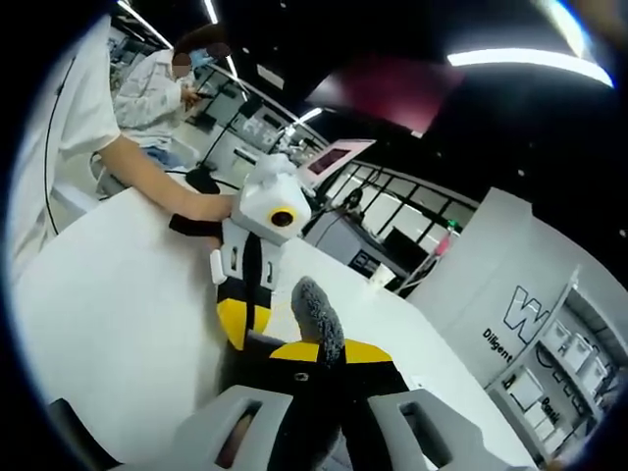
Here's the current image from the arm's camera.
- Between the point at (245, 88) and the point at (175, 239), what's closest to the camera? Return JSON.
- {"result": "point at (175, 239)"}
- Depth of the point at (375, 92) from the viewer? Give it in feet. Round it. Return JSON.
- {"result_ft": 2}
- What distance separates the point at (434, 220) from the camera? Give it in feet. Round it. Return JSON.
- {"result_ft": 12}
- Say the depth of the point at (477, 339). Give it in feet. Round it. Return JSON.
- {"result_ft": 6}
